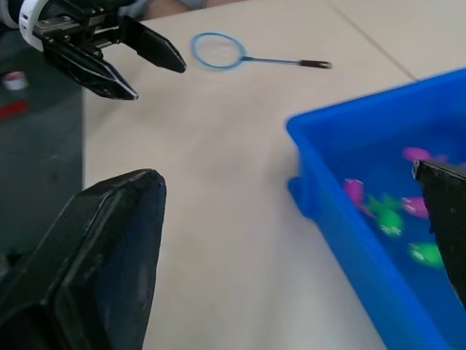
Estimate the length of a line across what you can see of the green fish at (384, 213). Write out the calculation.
Actual span: about 3.4 cm
Opposite edges: (383, 195), (387, 235)
Span in pixels = sqrt((387 - 383)^2 + (235 - 195)^2) = 40 px
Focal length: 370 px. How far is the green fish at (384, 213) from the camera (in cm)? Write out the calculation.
Depth = focal length * actual span / span in pixels = 370 * 3.4 / 40 = 31.4 cm
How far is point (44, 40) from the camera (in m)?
0.29
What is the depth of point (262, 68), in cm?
49.6
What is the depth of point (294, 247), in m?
0.31
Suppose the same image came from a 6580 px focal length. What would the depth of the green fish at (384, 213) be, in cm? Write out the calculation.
Depth = focal length * actual span / span in pixels = 6580 * 3.4 / 40 = 559.3 cm
